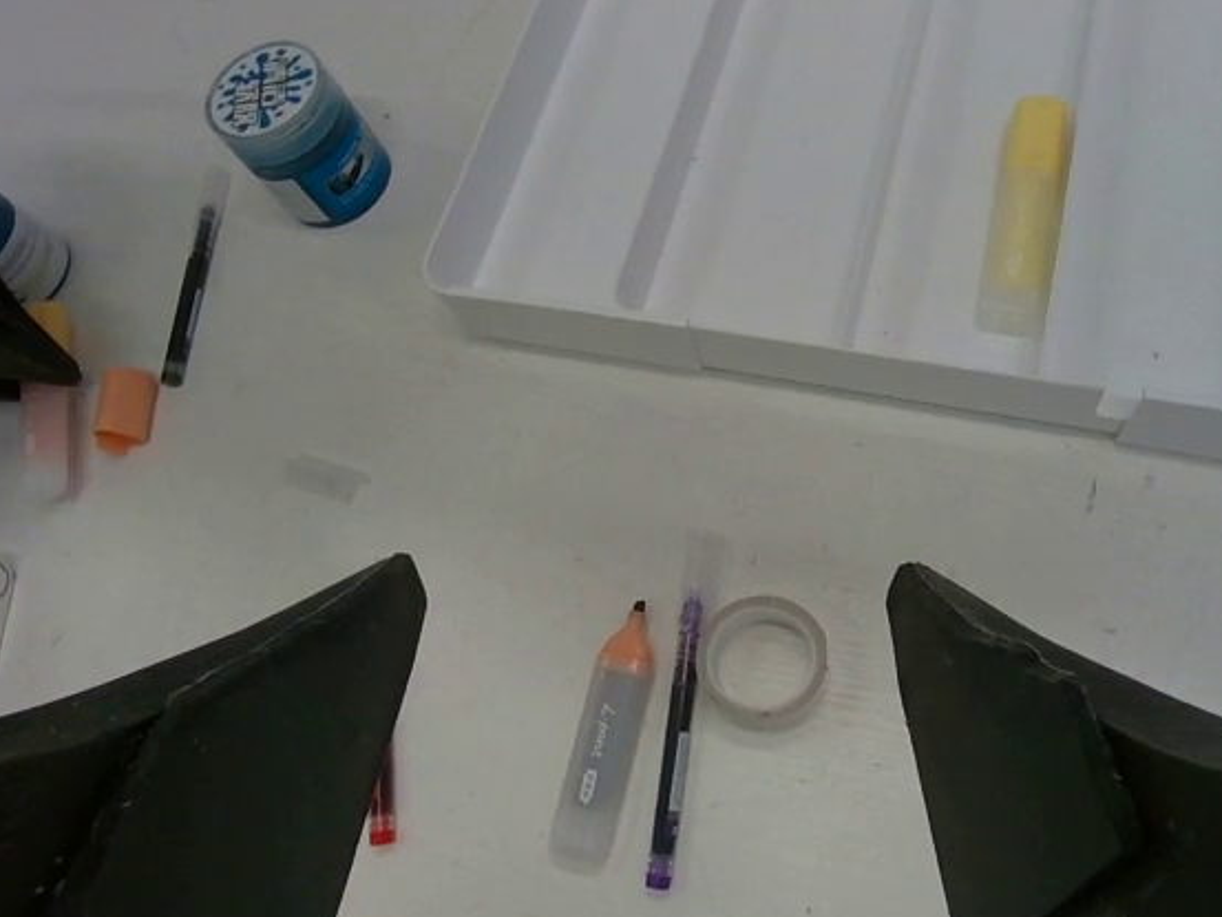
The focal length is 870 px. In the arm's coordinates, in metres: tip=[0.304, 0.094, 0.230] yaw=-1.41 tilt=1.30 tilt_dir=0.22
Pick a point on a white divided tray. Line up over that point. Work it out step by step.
White divided tray: pixel (730, 169)
Where the gripper would land: (777, 740)
Offset right in the image ~ -0.014 m
Offset up in the image ~ 0.279 m
Image right, in the arm's axes = (cos(yaw), sin(yaw)) = (cos(-1.41), sin(-1.41)) = (0.160, -0.987)
Image up, in the arm's axes = (-sin(yaw), cos(yaw)) = (0.987, 0.160)
Move = offset right * image right + offset up * image up = -0.014 * (0.160, -0.987) + 0.279 * (0.987, 0.160) = (0.273, 0.058) m
Goal = tip + move = (0.304, 0.094) + (0.273, 0.058) = (0.577, 0.152) m
Length of the move = sqrt(0.273**2 + 0.058**2) = 0.279 m
Lined up before moving (within 0.02 m)? 0.279 >= 0.02, so no
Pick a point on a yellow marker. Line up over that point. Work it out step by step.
Yellow marker: pixel (1026, 228)
Where the gripper would land: (777, 740)
Offset right in the image ~ 0.118 m
Offset up in the image ~ 0.212 m
Image right, in the arm's axes = (cos(yaw), sin(yaw)) = (cos(-1.41), sin(-1.41)) = (0.160, -0.987)
Image up, in the arm's axes = (-sin(yaw), cos(yaw)) = (0.987, 0.160)
Move = offset right * image right + offset up * image up = 0.118 * (0.160, -0.987) + 0.212 * (0.987, 0.160) = (0.228, -0.083) m
Goal = tip + move = (0.304, 0.094) + (0.228, -0.083) = (0.532, 0.011) m
Length of the move = sqrt(0.228**2 + (-0.083)**2) = 0.243 m
Lined up before moving (within 0.02 m)? 0.243 >= 0.02, so no
